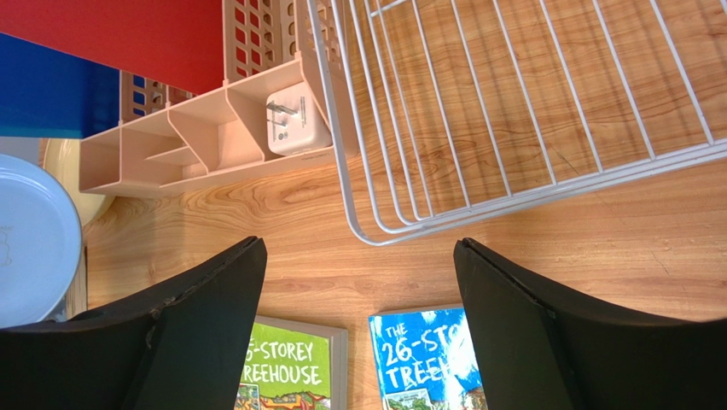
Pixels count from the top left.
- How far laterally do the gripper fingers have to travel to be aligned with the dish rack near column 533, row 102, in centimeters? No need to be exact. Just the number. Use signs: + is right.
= 14
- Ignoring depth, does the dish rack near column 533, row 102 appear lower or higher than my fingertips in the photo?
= Higher.
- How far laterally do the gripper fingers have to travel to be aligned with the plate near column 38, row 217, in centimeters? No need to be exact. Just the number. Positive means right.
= -35
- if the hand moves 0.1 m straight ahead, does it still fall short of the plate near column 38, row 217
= Yes.
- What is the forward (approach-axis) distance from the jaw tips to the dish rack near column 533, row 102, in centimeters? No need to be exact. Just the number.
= 17
